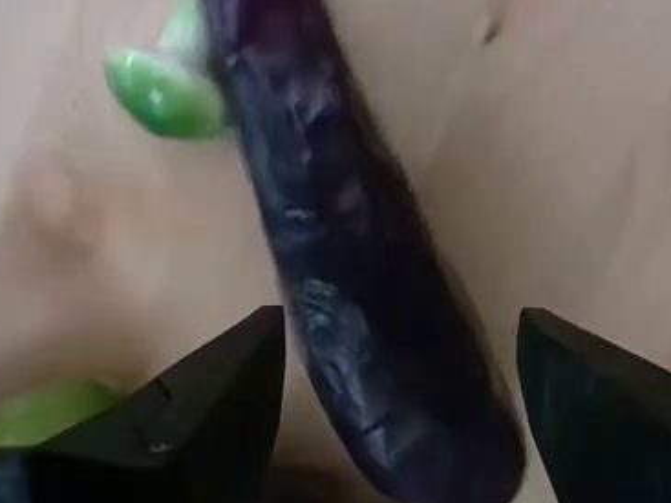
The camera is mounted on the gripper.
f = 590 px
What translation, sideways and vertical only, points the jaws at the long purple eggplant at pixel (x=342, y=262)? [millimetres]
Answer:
left: 7 millimetres, then up: 7 millimetres
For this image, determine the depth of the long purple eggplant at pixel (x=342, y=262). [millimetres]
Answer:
123 millimetres
